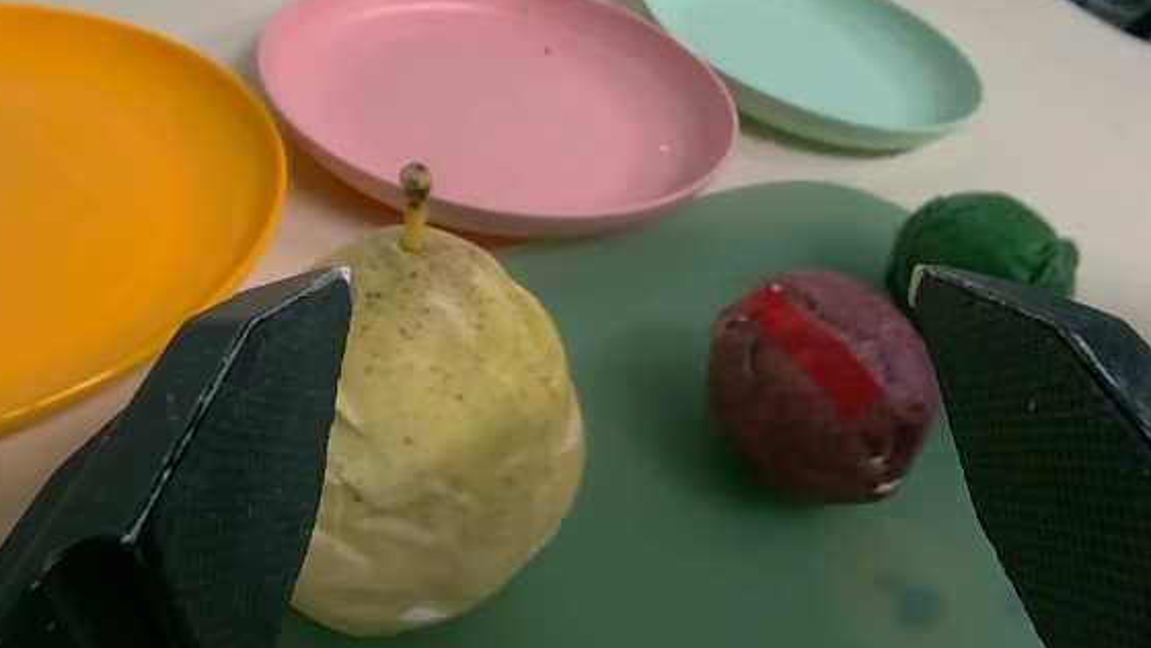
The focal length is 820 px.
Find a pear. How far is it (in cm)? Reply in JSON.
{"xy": [442, 439], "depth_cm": 13.0}
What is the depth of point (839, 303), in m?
0.200
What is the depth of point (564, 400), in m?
0.153
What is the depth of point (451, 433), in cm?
13.1
